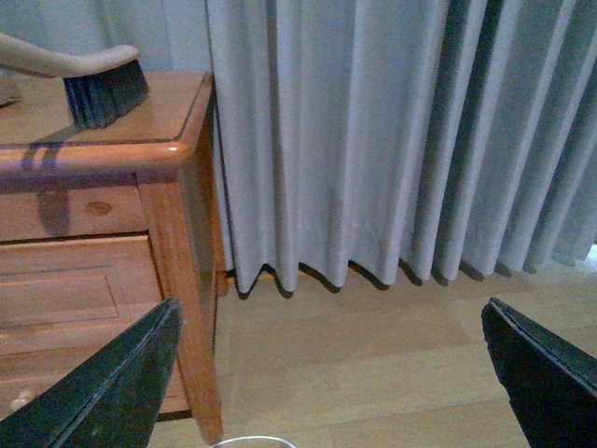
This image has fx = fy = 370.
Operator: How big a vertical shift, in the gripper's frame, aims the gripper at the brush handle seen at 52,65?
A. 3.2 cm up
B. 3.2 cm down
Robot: A
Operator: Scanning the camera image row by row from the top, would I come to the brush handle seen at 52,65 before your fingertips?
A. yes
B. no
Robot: A
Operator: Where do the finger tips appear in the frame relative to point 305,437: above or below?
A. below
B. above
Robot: B
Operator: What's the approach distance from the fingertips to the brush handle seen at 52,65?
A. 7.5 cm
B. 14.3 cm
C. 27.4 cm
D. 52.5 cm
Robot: C
